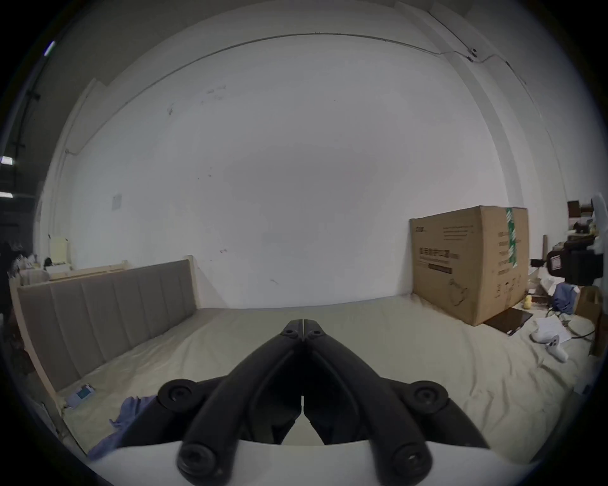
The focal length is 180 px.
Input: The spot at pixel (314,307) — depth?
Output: 1.036 m
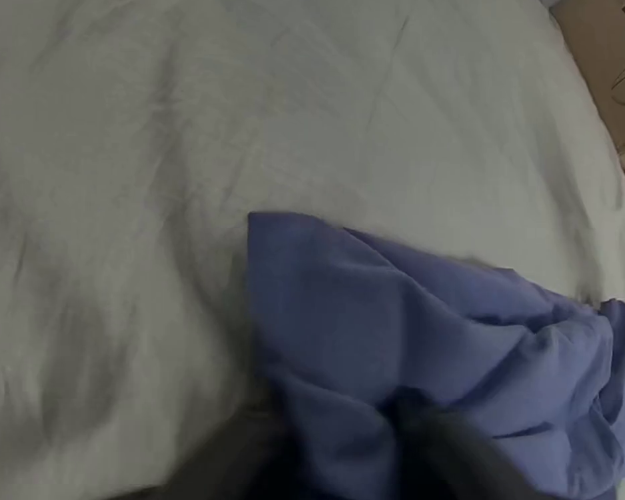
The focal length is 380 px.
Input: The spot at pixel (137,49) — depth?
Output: 0.116 m
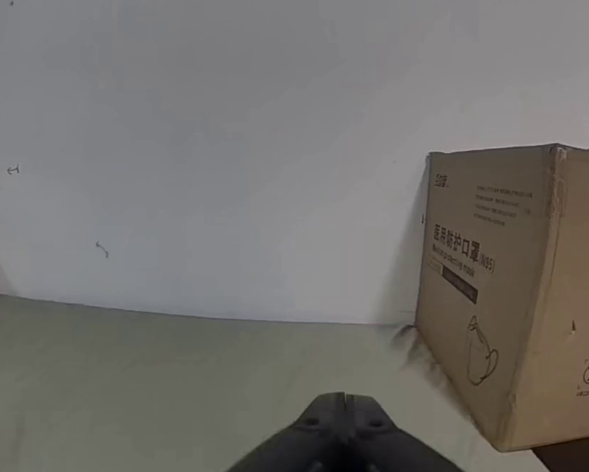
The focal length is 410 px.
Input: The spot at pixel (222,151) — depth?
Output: 1.086 m
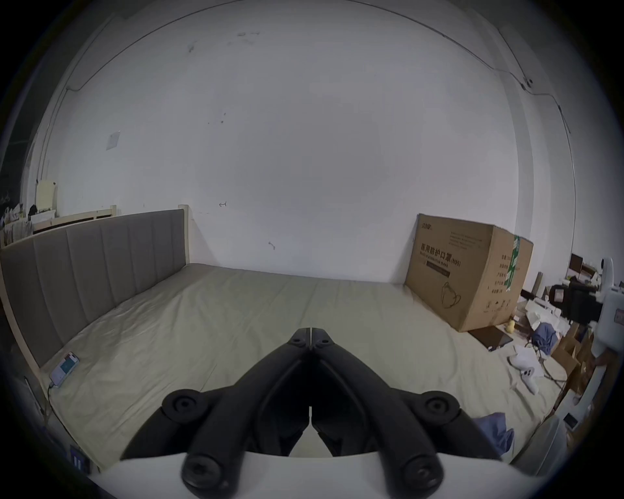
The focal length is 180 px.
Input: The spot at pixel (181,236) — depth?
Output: 0.972 m
